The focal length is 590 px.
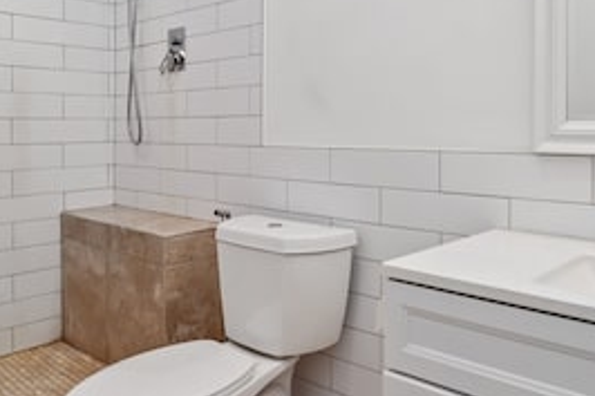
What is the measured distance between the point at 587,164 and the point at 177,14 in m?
1.70

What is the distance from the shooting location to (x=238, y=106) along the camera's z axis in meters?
2.12

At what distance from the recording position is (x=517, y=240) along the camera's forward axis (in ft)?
4.33

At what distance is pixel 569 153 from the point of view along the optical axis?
1.27 meters

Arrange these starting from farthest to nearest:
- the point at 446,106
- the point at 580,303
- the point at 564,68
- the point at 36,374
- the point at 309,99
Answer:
1. the point at 36,374
2. the point at 309,99
3. the point at 446,106
4. the point at 564,68
5. the point at 580,303

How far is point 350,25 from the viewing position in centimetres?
171

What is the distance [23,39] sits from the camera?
2.49 m

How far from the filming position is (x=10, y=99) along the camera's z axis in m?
2.49

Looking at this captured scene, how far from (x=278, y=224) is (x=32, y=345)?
1.40 meters

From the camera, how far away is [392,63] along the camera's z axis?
1.61 metres

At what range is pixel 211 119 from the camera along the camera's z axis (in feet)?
7.37

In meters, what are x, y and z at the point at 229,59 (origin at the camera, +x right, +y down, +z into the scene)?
(-0.23, -0.51, 2.15)

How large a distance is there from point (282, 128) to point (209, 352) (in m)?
0.71

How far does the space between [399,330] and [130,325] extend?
1265mm

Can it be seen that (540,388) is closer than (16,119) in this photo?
Yes

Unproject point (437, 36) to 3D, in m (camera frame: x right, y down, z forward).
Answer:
(0.38, -0.43, 1.51)

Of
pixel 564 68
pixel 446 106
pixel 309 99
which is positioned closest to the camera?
pixel 564 68

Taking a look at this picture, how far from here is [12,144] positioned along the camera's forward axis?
2515 mm

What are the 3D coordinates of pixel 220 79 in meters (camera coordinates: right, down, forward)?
(-0.27, -0.45, 2.20)

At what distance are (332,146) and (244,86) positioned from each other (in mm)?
476

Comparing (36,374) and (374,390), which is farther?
(36,374)

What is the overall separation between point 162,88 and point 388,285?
163 cm

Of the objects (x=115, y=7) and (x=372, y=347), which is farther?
(x=115, y=7)
